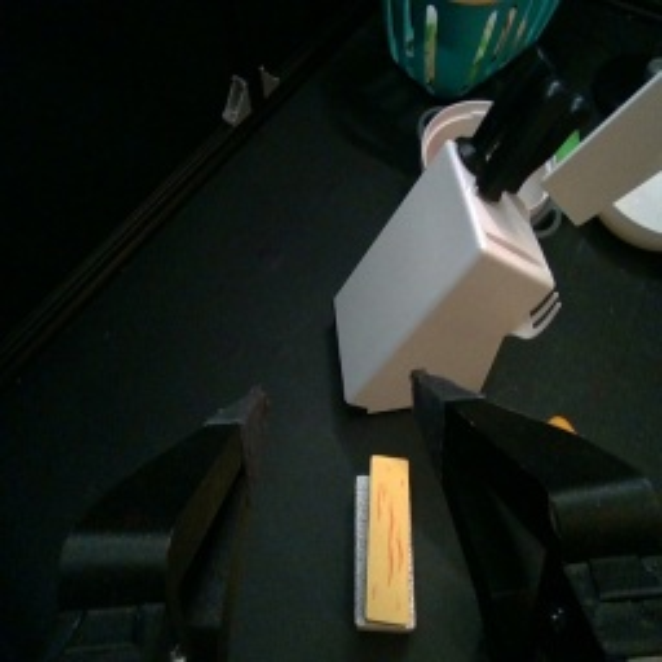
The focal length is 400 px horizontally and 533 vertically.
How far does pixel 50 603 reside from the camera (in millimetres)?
270

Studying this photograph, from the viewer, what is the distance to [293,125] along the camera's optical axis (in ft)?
1.544

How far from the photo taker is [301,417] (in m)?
0.320

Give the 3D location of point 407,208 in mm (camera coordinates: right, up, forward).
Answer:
(55, 63, 269)

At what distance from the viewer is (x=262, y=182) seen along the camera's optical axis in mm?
432

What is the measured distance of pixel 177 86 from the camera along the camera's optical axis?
393 millimetres

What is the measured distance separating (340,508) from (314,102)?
0.366 metres

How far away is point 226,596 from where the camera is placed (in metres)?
0.103

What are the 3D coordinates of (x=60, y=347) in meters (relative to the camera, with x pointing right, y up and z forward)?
(-0.233, -0.009, 0.353)

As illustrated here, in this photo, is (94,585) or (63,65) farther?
(63,65)

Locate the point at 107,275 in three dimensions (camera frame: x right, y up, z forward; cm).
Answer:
(-20.5, 4.2, 37.7)

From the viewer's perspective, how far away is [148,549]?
2.79 inches

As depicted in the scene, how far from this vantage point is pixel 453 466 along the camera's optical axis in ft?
0.397

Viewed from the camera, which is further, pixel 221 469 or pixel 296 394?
pixel 296 394

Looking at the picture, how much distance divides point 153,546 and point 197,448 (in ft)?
0.101

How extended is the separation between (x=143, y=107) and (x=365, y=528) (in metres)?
0.340

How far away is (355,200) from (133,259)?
0.227m

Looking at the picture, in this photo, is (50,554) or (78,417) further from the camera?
(78,417)

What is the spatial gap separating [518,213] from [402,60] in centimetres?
31.4

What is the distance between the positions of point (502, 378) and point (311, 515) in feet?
0.578

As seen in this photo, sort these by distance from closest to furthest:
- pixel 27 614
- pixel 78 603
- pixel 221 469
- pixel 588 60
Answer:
pixel 78 603
pixel 221 469
pixel 27 614
pixel 588 60

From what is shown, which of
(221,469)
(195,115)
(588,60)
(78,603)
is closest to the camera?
(78,603)

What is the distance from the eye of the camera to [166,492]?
8.3 centimetres
